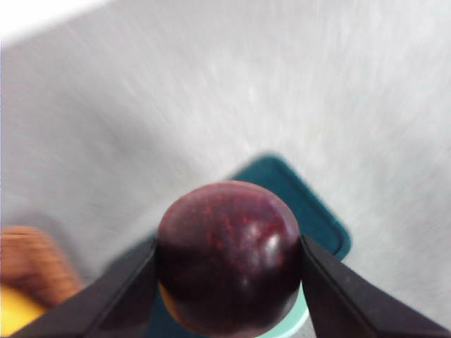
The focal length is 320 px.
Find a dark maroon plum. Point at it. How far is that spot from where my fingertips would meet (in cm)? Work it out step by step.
Where the fingertips would meet: pixel (233, 246), depth ≈ 12.3 cm
Dark maroon plum: pixel (229, 244), depth ≈ 10.0 cm
Forward = object depth - fingertip depth = 10.0 - 12.3 = -2.3 cm
Right of the fingertips ≈ -0.1 cm
Down from the fingertips ≈ -0.6 cm
Distance = √(forward² + right² + down²) = √((-2.3)² + (-0.1)² + (-0.6)²) = 2.4 cm
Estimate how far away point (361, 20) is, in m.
0.551
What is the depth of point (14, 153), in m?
0.391
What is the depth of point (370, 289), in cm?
8.2
